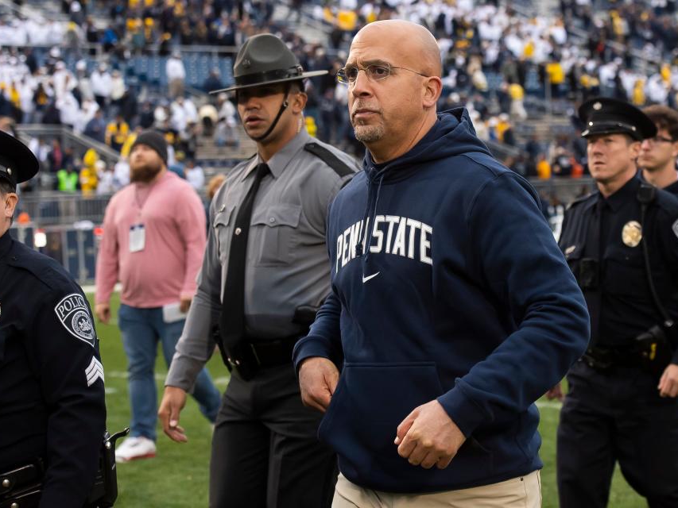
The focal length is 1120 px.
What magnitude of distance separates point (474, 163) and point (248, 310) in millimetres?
1553

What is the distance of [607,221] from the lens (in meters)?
4.87

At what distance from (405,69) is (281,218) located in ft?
4.57

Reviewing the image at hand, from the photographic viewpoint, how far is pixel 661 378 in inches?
182

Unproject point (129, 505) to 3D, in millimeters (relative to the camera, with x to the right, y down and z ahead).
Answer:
(-1173, 1406, 6285)

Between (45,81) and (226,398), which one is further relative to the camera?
(45,81)

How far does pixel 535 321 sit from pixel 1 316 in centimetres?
145

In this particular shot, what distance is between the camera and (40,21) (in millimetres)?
29188

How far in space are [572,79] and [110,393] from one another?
97.0ft

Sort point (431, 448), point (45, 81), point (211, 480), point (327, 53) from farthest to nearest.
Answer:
point (327, 53)
point (45, 81)
point (211, 480)
point (431, 448)

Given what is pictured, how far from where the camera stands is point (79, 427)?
3.06 m

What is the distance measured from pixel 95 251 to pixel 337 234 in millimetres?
15771

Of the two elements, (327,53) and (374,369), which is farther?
(327,53)

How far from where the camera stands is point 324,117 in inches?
1123

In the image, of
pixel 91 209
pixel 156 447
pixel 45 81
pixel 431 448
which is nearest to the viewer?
pixel 431 448

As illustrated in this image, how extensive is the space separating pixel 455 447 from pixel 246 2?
3366 cm

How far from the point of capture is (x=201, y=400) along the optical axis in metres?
7.15

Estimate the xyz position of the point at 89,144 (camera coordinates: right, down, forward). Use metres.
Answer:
(-5.46, -2.41, 24.63)

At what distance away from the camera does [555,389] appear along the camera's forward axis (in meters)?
5.24

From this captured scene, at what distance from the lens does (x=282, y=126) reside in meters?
4.35

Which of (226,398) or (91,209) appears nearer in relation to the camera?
(226,398)

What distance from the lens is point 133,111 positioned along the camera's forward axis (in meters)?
26.6

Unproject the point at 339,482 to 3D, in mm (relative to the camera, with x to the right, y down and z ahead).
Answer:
(0, 636, 3125)
